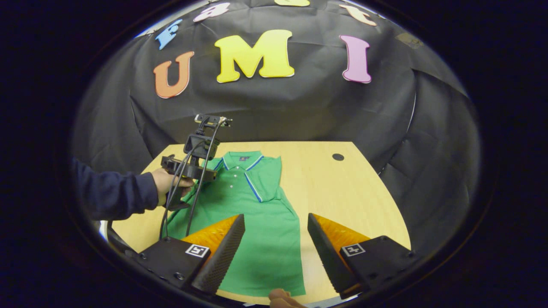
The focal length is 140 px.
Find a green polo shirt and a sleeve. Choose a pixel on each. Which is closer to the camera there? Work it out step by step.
Green polo shirt: pixel (244, 193), depth ≈ 41.3 cm
Sleeve: pixel (263, 176), depth ≈ 47.9 cm
Compare the depths: 41.3 < 47.9
Answer: green polo shirt
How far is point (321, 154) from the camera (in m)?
0.591
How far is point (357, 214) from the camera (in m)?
0.316
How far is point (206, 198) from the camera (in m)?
0.386
